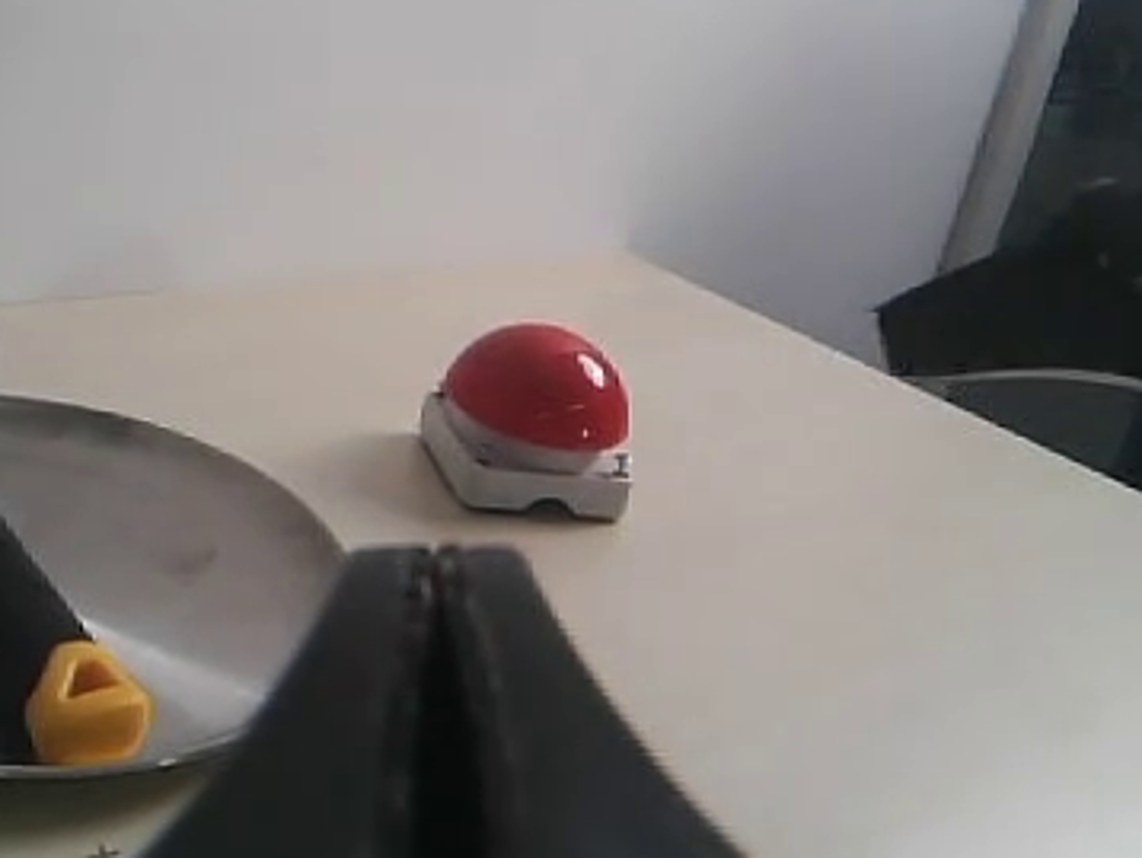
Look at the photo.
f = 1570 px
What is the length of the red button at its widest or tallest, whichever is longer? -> around 84 mm
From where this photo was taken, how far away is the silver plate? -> around 615 mm
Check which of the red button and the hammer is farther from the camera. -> the red button
